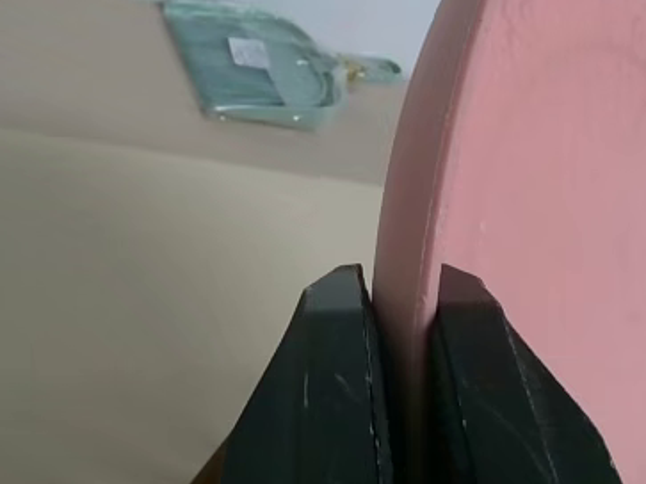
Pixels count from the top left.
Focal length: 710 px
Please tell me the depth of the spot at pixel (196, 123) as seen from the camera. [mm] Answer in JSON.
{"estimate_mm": 475}
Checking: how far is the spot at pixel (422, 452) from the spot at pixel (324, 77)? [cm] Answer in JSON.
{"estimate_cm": 52.1}
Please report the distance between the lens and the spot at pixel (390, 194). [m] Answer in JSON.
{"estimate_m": 0.087}
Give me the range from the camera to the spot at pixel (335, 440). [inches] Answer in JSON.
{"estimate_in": 2.5}
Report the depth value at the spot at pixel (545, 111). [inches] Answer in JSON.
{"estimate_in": 5.5}
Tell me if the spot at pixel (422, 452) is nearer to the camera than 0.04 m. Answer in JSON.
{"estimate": false}
